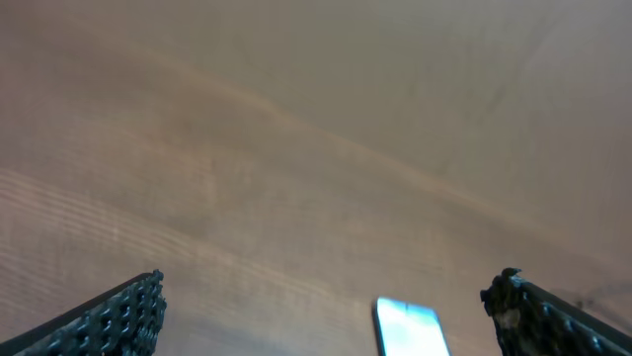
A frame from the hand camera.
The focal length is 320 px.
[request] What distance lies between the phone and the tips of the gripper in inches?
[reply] I'd put it at 10.4 in.
